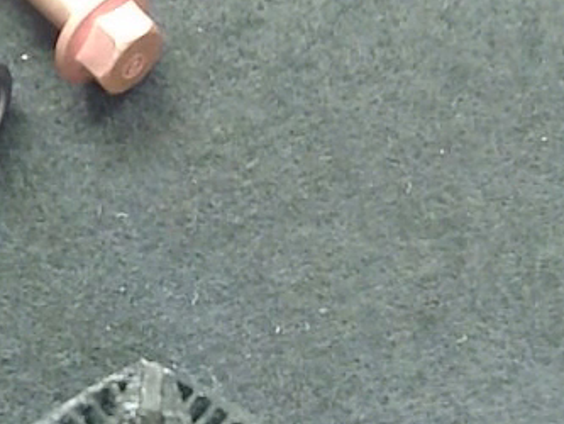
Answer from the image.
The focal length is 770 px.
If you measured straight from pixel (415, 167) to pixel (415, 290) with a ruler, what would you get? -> 2.4 cm
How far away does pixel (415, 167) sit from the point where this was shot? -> 15.2 cm
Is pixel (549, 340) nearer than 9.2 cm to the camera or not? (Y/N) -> N
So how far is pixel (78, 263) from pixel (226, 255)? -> 2.8 cm
